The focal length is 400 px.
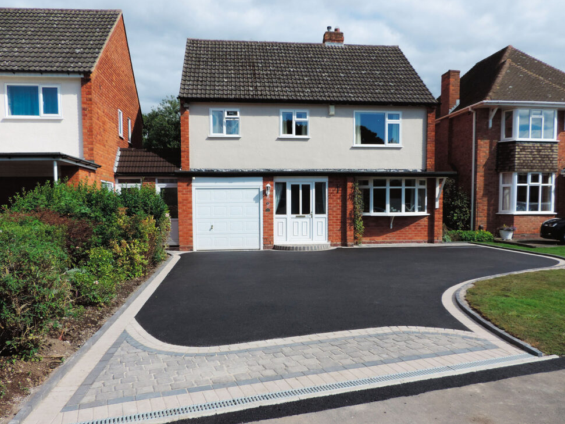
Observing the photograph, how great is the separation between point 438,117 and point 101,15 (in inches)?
673

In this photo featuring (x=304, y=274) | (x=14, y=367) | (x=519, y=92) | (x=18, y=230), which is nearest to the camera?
(x=14, y=367)

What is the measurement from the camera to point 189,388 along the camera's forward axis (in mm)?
3962

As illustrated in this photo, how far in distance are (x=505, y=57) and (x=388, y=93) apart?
891 cm

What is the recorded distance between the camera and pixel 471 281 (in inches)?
348

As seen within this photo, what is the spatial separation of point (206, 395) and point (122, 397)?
775 millimetres

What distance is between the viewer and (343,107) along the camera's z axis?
1593 cm

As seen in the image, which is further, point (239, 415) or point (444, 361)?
point (444, 361)

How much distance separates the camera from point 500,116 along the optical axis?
18.1 m

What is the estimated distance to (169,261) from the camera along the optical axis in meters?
12.3

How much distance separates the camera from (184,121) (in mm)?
15074

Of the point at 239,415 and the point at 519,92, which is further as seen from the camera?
the point at 519,92

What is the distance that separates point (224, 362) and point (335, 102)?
12.9 meters

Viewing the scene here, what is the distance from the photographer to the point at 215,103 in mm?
15239

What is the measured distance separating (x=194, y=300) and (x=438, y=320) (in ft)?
13.8

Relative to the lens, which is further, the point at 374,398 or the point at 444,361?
the point at 444,361

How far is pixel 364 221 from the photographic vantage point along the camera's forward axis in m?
16.3

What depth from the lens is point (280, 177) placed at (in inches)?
604

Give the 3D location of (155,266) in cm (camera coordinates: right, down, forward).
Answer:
(-352, 152, 1111)

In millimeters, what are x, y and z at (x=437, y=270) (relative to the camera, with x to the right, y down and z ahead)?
(4025, 1520, 10336)

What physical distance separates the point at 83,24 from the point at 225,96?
6.81m

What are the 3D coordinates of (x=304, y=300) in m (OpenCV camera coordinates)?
(0.41, 1.62, 7.28)

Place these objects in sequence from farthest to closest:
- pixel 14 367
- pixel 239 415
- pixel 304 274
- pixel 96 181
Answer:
pixel 96 181
pixel 304 274
pixel 14 367
pixel 239 415
